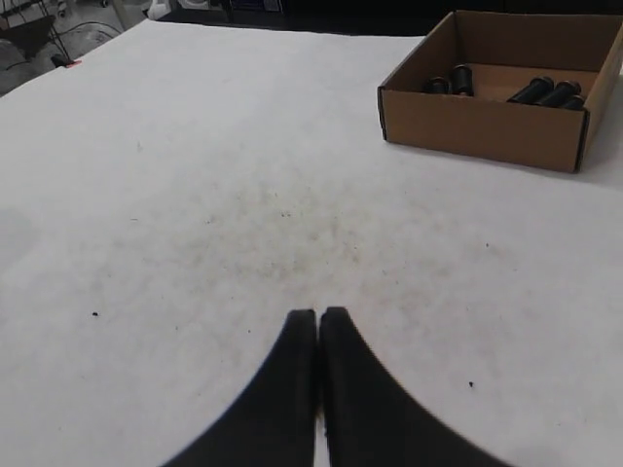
<question>How far back from the lens is pixel (29,71) (centimetres)? Tell me briefly.</question>
<answer>Looks like 225.4 centimeters.</answer>
<question>How far from the camera would you say pixel (594,306) is (centimetres)? Answer in a sentence.</question>
<answer>I'd say 25.5 centimeters.</answer>
<question>Between pixel (121,289) and pixel (520,44), how much farther out is the latter (centimetres)? Tell me briefly.</question>
<answer>12.4 centimeters more distance.</answer>
<question>How far does the camera sit from pixel (352,109) (centimetres)? Answer in a sentence.</question>
<answer>I'd estimate 47.0 centimeters.</answer>
